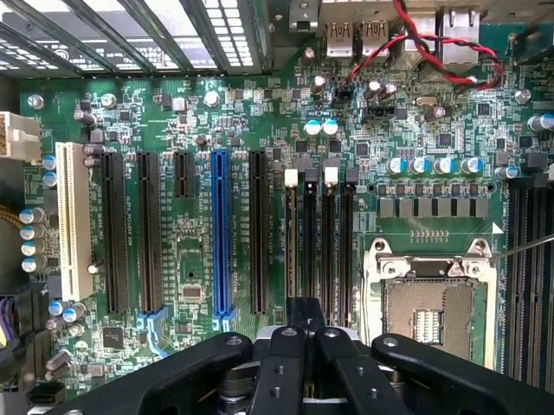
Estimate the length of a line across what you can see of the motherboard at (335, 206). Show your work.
True span ≈ 27.1 cm
Opposite edges: (24, 226), (510, 196)
Span in the image = √((510 - 24)² + (226 - 196)²) = 487 px
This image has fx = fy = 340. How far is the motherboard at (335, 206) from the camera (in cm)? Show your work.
Depth = focal length · true span / span in the image = 340 · 27.1 / 487 = 18.9 cm
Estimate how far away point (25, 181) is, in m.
0.194
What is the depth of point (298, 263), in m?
0.192
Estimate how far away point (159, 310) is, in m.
0.194
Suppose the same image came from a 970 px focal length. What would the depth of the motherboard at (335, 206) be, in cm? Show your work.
Depth = focal length · true span / span in the image = 970 · 27.1 / 487 = 54.0 cm
